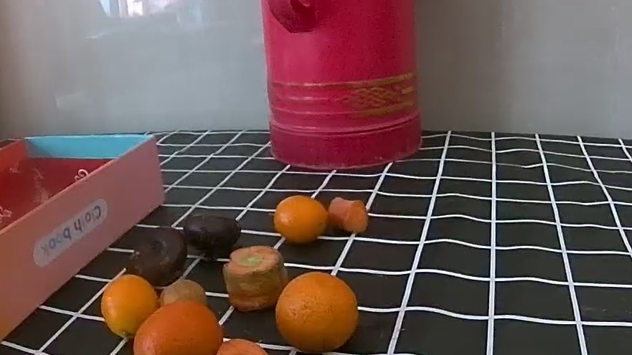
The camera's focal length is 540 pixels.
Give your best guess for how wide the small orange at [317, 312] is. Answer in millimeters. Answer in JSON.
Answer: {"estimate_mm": 37}
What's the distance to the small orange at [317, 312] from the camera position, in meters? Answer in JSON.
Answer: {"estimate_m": 0.237}
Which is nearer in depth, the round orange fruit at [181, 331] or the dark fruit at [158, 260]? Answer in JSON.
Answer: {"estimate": "round orange fruit"}
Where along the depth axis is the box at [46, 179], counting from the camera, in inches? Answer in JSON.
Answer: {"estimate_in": 17.6}
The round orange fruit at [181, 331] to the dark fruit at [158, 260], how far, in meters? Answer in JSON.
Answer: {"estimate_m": 0.100}
